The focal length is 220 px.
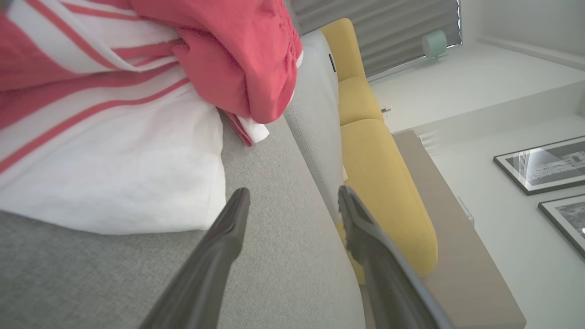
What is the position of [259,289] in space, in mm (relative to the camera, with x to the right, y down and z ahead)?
(-32, 114, 218)

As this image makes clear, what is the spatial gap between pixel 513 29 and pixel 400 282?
3.81 meters

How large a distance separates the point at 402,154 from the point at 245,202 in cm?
184.7

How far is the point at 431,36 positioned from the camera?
2656mm

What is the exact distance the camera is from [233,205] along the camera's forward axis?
0.297ft

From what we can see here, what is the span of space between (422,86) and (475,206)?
5.584 feet

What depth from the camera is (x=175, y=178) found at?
13.8 centimetres

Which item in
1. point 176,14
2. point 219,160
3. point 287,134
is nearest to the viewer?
point 176,14

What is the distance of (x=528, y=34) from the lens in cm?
218.6

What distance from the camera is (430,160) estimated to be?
1.54 m

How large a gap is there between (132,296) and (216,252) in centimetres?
9.5

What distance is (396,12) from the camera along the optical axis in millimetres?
3019

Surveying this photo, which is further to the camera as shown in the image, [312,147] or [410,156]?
[410,156]

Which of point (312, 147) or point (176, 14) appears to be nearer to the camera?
point (176, 14)

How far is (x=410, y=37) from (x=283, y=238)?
12.982 feet

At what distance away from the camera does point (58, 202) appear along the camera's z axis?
100 millimetres

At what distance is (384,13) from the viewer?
305.3cm

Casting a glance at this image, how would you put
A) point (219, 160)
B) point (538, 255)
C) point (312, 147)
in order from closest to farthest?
point (219, 160), point (312, 147), point (538, 255)

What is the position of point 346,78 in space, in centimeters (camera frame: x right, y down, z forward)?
(67.1, -118.2, 273.9)

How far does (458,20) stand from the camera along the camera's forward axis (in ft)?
9.69

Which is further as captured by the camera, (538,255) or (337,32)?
(337,32)

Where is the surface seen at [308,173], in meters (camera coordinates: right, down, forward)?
(0.036, -0.002, 0.487)

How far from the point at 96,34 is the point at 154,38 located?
0.104 feet
